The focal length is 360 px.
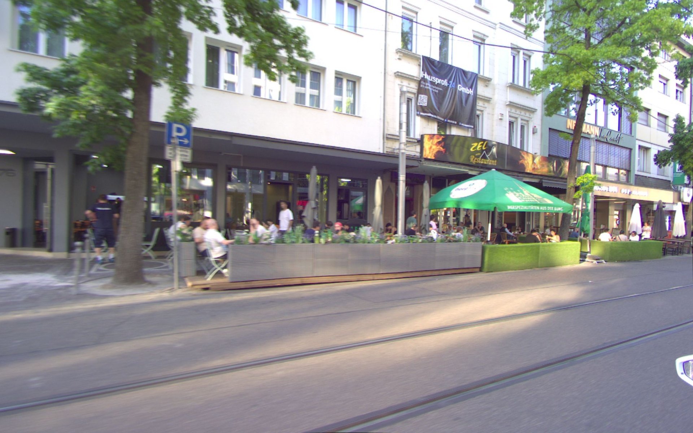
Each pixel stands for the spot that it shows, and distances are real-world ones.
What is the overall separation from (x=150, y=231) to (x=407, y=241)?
819 cm

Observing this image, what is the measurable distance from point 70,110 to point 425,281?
851 cm

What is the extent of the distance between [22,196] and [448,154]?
1510 centimetres

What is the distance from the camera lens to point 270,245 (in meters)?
7.84

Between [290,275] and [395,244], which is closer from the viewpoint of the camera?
[290,275]

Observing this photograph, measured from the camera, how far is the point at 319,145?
11634mm

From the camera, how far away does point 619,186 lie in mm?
21583

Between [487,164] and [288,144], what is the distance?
31.1 ft

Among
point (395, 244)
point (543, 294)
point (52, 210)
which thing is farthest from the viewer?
point (52, 210)

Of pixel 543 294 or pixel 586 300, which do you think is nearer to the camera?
pixel 586 300

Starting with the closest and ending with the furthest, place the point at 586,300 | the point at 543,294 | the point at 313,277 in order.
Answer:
1. the point at 586,300
2. the point at 543,294
3. the point at 313,277

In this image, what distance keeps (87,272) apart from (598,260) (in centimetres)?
1705

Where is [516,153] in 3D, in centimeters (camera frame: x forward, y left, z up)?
(1701, -802, 302)

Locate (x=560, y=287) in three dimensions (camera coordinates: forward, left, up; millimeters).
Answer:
(8186, -4876, -1509)

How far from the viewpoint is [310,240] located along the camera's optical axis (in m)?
8.56

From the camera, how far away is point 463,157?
49.3 ft

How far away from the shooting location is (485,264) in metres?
11.4

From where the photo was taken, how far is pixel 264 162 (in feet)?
43.3

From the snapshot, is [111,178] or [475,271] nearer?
[475,271]

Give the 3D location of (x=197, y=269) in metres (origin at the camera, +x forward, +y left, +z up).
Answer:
(8.66, 3.68, -1.17)

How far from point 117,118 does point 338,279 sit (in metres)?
5.77

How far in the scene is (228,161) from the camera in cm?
1254

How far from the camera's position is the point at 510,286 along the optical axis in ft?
26.4
